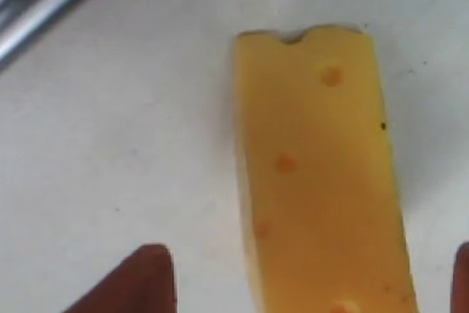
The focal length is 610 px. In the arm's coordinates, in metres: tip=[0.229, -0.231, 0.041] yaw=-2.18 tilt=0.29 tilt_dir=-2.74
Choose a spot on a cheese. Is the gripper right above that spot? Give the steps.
Cheese: pixel (329, 271)
Going straight down, the gripper lands at: (315, 291)
Offset right in the picture: about 0.003 m
Offset up in the picture: about 0.002 m
Picture right, in the arm's axes = (cos(yaw), sin(yaw)) = (cos(-2.18), sin(-2.18)) = (-0.572, -0.820)
Picture up, in the arm's axes = (-sin(yaw), cos(yaw)) = (0.820, -0.572)
Move = offset right * picture right + offset up * picture up = 0.003 * (-0.572, -0.820) + 0.002 * (0.820, -0.572) = (0.000, -0.004) m
New position = tip + move = (0.229, -0.231) + (0.000, -0.004) = (0.229, -0.235) m
Length of the move = sqrt(0.000^2 + (-0.004)^2) = 0.004 m
Lined up (within 0.02 m)? 0.004 < 0.02, so yes
